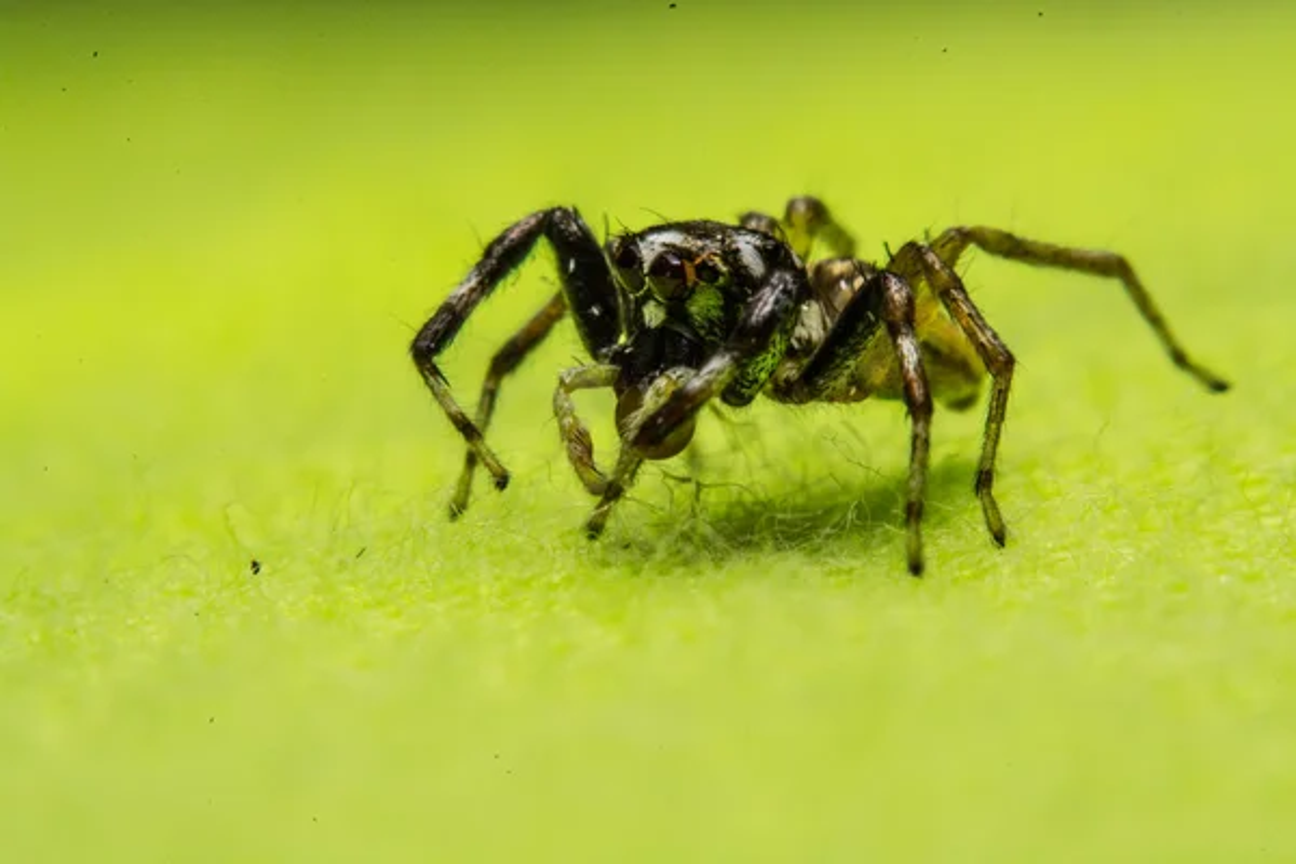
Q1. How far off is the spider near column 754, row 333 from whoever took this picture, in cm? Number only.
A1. 3.4

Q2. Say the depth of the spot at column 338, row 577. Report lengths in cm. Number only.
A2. 3.4

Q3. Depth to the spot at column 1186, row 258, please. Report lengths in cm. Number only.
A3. 4.7

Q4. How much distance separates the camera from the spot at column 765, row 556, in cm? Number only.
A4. 3.4

